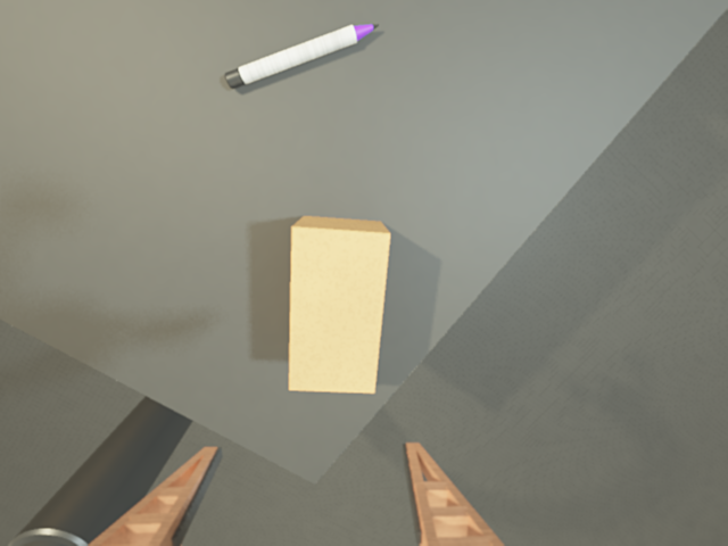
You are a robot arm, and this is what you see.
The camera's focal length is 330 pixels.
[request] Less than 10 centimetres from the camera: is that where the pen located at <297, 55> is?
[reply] no
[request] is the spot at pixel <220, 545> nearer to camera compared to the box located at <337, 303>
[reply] no
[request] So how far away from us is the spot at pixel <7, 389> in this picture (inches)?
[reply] approx. 50.5 inches
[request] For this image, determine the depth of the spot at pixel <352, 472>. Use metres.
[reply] approx. 1.477 metres
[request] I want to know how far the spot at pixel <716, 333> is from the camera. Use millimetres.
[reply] approx. 1375 millimetres
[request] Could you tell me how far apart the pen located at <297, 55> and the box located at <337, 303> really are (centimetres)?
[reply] approx. 17.9 centimetres
